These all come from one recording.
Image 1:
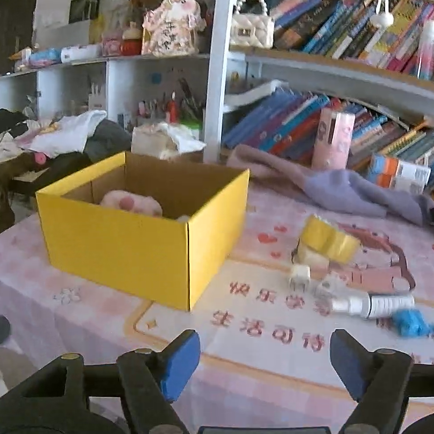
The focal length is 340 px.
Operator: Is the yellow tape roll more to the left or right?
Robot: Right
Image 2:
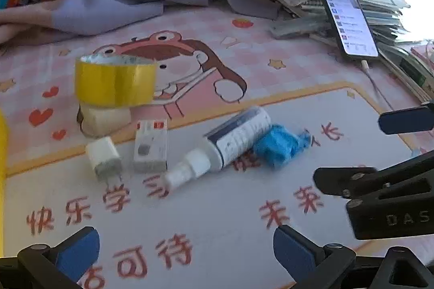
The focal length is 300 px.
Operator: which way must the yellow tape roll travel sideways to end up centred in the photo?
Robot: Right
